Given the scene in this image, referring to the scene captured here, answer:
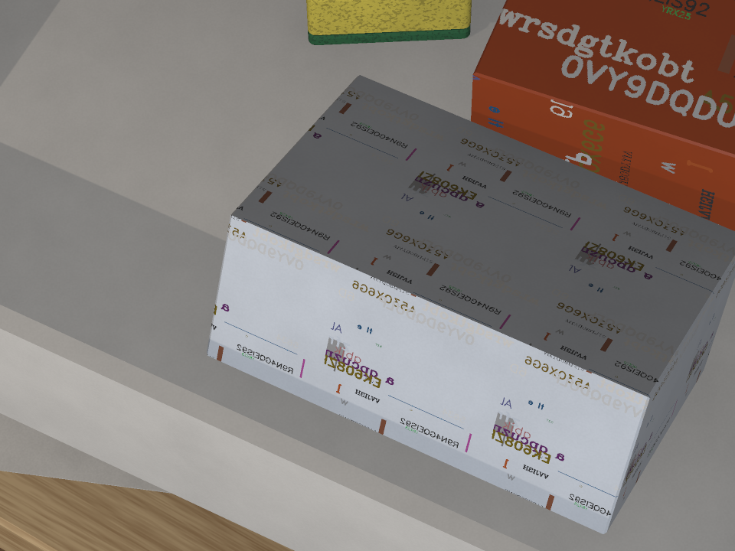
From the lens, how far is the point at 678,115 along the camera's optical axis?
3.118 ft

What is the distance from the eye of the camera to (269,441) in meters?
0.896

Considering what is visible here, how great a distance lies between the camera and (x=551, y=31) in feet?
3.180

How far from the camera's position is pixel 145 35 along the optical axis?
1.068m

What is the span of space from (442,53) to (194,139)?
0.106 m

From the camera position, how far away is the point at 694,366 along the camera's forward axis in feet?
3.136

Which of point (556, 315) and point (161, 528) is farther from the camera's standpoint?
point (161, 528)

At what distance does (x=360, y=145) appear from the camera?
3.121ft

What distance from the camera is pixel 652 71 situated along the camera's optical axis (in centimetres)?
96.0

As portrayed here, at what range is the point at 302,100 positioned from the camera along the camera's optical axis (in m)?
1.052

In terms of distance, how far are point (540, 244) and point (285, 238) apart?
91mm

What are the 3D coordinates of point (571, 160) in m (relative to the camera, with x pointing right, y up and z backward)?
(0.076, 0.043, -0.984)

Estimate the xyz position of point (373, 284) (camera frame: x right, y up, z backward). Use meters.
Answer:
(0.002, -0.003, -0.897)

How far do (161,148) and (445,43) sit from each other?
0.123 meters

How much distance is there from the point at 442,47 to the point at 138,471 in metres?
0.222

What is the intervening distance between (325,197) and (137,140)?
0.143m

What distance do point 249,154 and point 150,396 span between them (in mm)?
164

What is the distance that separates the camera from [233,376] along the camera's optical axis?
3.248 feet

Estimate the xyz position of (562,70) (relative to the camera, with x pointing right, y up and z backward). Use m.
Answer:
(0.071, 0.075, -0.961)

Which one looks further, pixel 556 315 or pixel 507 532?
pixel 507 532
